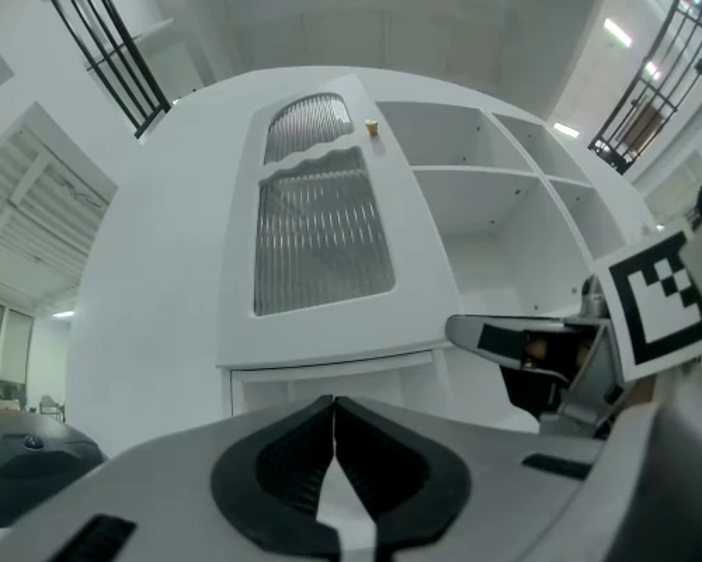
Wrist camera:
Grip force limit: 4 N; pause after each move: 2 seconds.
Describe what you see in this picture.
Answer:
A white cabinet with a ribbed-panel door and empty shelves stands in front of a gripper with black fingers, with another gripper-like device and a black-and-white marker to the right.
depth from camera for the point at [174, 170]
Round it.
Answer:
about 82 cm
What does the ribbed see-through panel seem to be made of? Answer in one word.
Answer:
Glass
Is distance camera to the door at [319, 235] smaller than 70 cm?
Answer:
yes
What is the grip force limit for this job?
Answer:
4 N
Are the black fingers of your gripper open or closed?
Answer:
The tips of the black fingers are closed together.
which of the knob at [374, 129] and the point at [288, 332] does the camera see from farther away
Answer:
the knob at [374, 129]
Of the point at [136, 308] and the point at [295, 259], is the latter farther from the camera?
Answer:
no
